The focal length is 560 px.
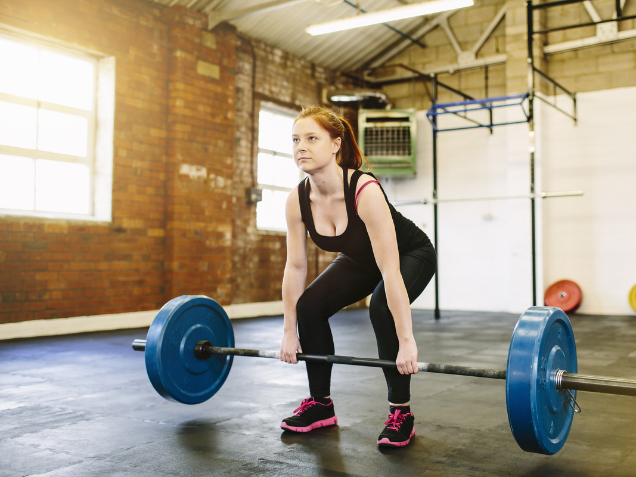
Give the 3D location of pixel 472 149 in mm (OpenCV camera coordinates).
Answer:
(2232, -1283, 7955)

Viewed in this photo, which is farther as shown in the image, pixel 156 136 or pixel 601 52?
pixel 601 52

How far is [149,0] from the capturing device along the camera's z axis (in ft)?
18.8

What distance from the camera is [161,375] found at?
203 centimetres

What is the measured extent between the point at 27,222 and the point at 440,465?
419cm

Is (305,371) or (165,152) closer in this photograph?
(305,371)

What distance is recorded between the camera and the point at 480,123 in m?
7.82

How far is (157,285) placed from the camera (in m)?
5.72

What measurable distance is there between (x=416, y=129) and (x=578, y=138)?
7.02ft

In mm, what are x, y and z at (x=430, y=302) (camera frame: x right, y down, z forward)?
(1689, 960, 8290)

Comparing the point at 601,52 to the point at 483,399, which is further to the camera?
the point at 601,52

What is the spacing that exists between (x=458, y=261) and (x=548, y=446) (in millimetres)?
6619

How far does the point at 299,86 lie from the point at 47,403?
5.99 m

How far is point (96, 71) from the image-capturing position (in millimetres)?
5417

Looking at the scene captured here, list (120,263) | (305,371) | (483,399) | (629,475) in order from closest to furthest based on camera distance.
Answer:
1. (629,475)
2. (483,399)
3. (305,371)
4. (120,263)

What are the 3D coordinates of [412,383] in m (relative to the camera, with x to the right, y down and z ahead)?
(0.49, 0.76, 2.88)

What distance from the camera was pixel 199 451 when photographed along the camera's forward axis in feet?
5.88

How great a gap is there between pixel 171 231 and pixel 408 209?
4.05 metres

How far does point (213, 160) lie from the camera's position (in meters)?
6.19

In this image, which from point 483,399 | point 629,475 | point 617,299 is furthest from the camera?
point 617,299

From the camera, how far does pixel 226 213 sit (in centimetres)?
633

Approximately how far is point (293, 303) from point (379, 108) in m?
6.58

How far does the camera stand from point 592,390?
1.43 m
